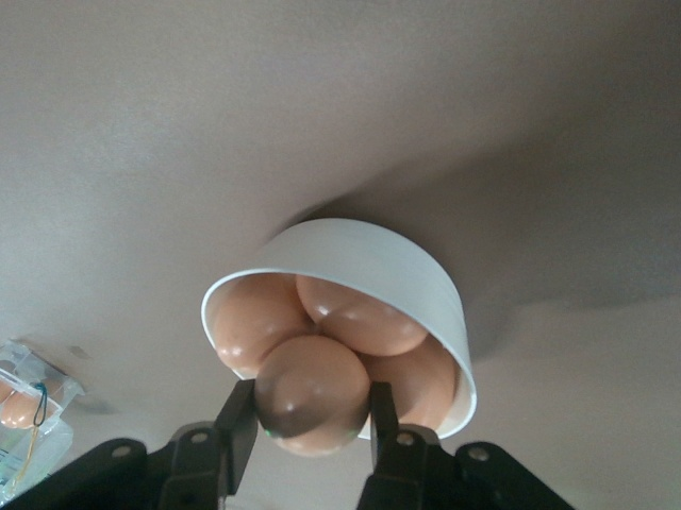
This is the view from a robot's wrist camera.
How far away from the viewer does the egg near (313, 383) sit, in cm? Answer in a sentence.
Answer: The egg near (313, 383) sits 13.7 cm from the camera.
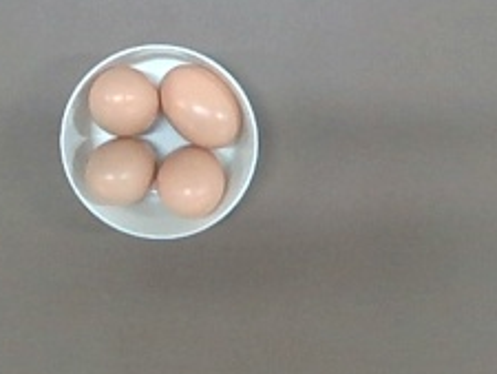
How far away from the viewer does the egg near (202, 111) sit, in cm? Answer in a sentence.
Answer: The egg near (202, 111) sits 51.3 cm from the camera.
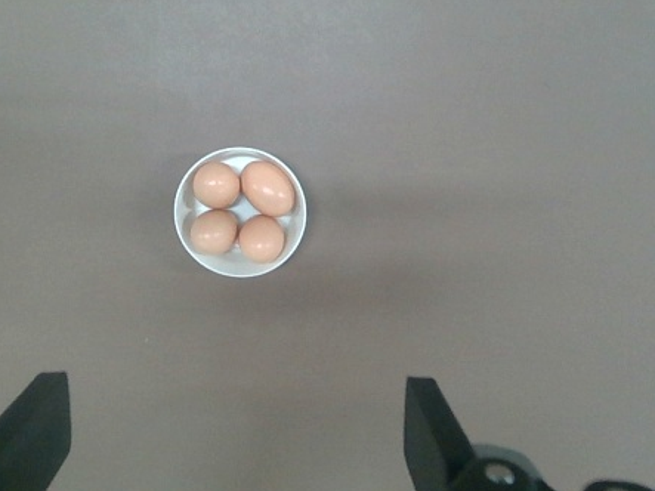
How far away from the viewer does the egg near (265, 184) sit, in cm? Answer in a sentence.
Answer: The egg near (265, 184) sits 51.2 cm from the camera.
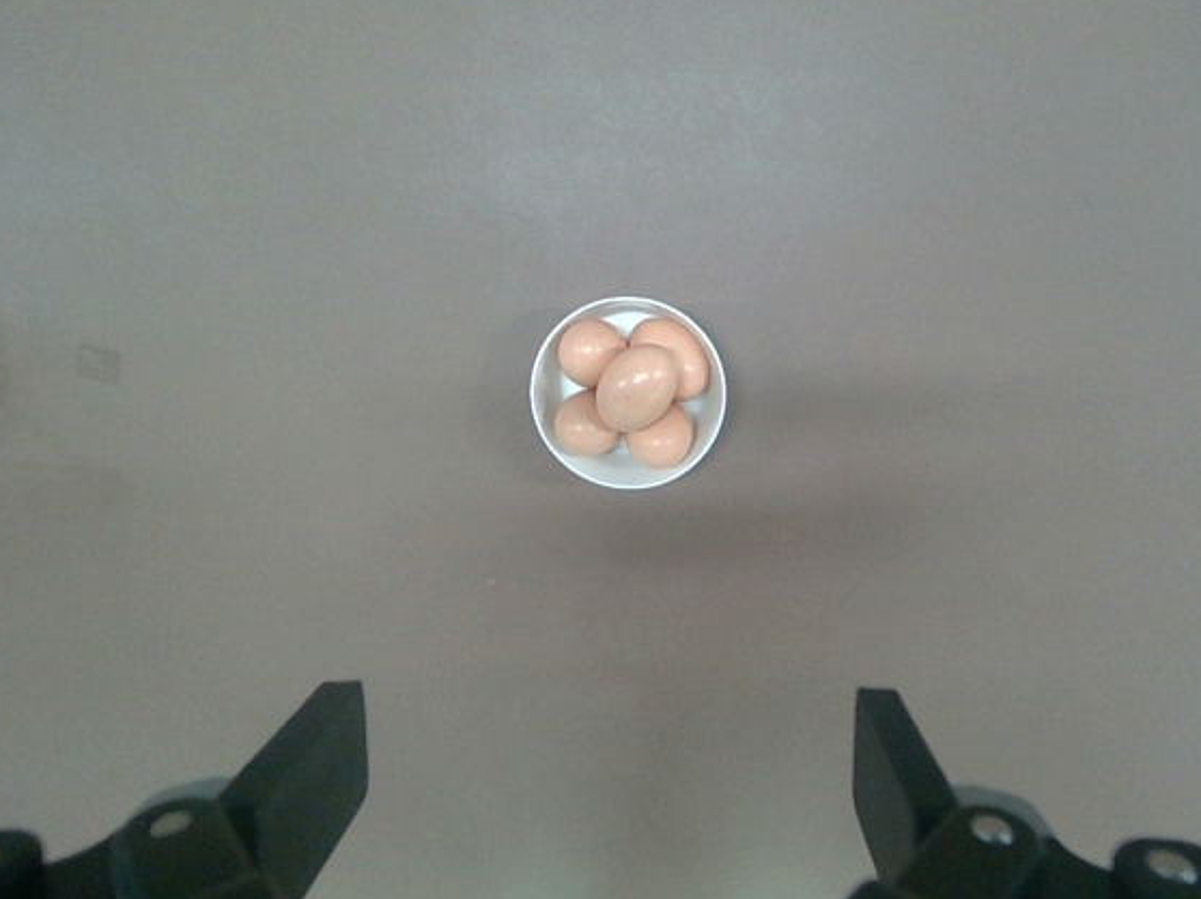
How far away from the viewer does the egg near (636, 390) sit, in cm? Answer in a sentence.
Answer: The egg near (636, 390) sits 48.5 cm from the camera.
